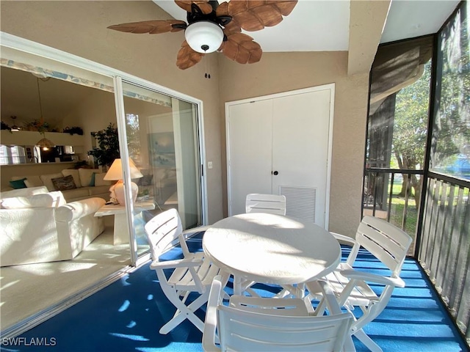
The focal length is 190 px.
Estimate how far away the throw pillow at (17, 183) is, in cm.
433.6
